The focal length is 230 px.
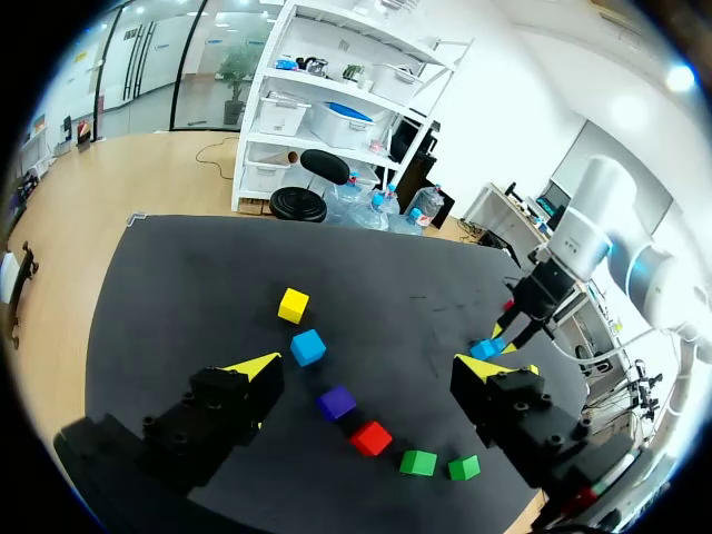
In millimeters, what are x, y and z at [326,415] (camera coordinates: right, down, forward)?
(-44, 157, 219)

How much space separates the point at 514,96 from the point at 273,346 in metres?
2.857

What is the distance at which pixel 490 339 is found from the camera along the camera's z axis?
1.291 feet

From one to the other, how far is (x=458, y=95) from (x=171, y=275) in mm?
2390

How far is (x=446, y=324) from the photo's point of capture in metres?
0.413

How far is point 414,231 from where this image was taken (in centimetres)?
146.2

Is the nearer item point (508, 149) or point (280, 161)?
point (280, 161)

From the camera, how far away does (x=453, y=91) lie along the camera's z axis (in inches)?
61.04

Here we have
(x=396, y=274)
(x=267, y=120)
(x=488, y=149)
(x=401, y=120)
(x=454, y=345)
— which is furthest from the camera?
(x=488, y=149)

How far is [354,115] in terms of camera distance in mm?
1273

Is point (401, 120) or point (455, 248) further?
point (401, 120)

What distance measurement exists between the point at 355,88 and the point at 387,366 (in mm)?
1520

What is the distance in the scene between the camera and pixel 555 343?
56.6 centimetres

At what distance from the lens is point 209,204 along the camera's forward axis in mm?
1332

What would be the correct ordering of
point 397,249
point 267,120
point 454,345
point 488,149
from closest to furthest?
point 454,345 < point 397,249 < point 267,120 < point 488,149

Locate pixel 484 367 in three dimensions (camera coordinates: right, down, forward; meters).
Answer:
(0.049, 0.040, 0.083)

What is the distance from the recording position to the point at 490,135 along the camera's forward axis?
1.913 meters

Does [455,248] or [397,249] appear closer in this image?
[397,249]

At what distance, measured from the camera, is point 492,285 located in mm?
601

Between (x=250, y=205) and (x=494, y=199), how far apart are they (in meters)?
2.751

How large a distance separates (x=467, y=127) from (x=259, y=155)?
1909 millimetres

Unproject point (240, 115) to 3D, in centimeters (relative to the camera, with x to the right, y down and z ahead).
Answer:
(-158.3, -197.7, 214.1)

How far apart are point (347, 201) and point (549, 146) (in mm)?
2809
